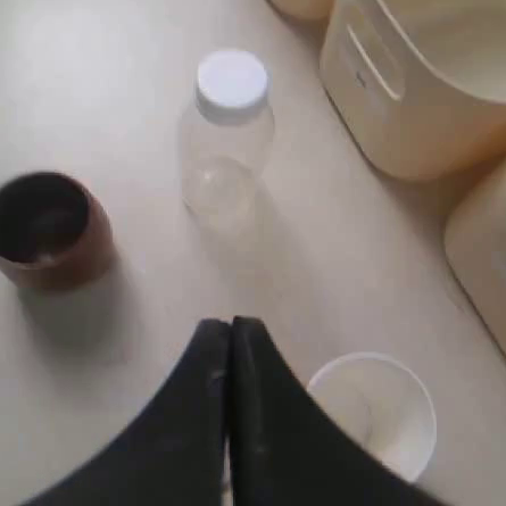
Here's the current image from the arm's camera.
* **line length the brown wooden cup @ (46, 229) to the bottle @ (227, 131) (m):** 0.155
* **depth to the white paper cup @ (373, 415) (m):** 0.378
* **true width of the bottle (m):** 0.059
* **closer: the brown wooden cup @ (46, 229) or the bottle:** bottle
